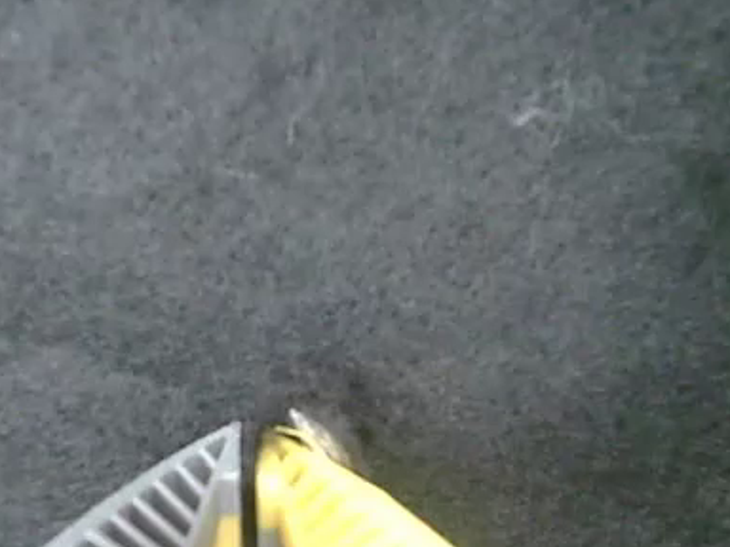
- the depth at the surface at <426, 388>?
- 110 millimetres
- the depth at the surface at <291, 462>?
- 108 millimetres
- the depth at the surface at <48, 244>?
- 102 millimetres
- the depth at the surface at <19, 342>?
- 106 millimetres
- the depth at the surface at <160, 185>?
- 101 millimetres
- the depth at the surface at <67, 356>?
- 107 millimetres
- How far back from the lens is the surface at <721, 530>?
- 117 millimetres
- Taking depth into account, what's the distance between the surface at <48, 244> and the surface at <160, 185>?
- 16 millimetres
